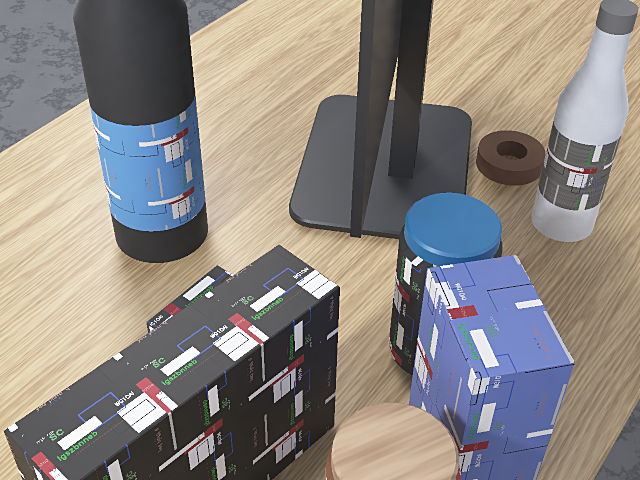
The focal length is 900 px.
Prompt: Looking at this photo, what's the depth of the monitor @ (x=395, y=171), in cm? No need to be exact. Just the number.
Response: 91

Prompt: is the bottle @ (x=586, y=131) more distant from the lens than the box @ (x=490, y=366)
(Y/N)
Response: Y

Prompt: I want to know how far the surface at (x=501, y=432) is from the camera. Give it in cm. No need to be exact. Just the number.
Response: 59

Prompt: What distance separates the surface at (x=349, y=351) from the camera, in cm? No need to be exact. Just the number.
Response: 76

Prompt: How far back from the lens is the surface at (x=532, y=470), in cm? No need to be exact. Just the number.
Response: 63

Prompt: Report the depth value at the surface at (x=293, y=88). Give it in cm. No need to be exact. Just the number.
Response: 104

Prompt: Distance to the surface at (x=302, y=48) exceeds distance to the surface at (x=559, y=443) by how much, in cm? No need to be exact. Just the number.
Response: 41

